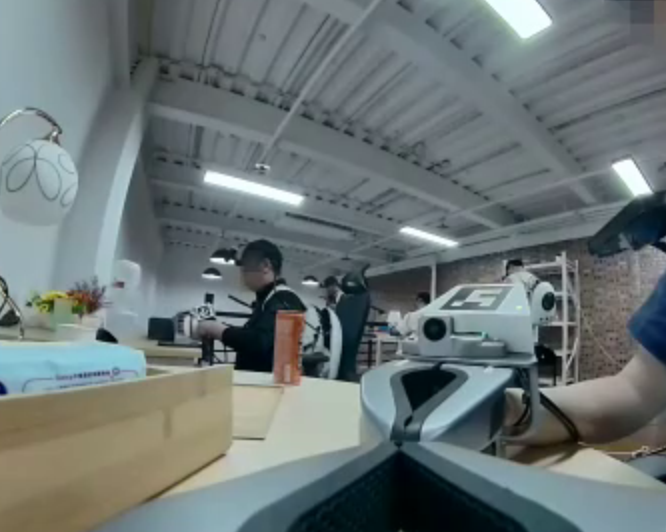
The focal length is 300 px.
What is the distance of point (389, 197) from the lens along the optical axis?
429.0 centimetres

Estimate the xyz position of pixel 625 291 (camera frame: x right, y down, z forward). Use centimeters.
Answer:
(372.7, 22.3, 279.4)

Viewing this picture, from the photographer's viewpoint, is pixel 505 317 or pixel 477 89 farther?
pixel 477 89

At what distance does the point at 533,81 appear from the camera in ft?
6.371

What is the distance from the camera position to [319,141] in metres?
2.940

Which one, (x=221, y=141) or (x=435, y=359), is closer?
(x=435, y=359)

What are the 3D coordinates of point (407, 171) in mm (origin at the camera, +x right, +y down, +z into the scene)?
(829, -1118, 3384)

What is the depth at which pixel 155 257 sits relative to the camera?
471.1cm

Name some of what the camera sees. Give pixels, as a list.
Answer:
- box (69, 467)

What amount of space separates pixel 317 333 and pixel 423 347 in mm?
1292

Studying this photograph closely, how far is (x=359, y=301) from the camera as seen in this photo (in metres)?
1.595

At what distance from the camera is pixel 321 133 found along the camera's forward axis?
2.947m

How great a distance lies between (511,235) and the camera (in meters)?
4.228

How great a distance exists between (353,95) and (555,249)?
11.811 feet

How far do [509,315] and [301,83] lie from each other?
277.7cm

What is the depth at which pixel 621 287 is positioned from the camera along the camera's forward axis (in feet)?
9.366

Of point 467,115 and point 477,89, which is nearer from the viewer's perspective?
point 477,89

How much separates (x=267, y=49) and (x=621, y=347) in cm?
495.0
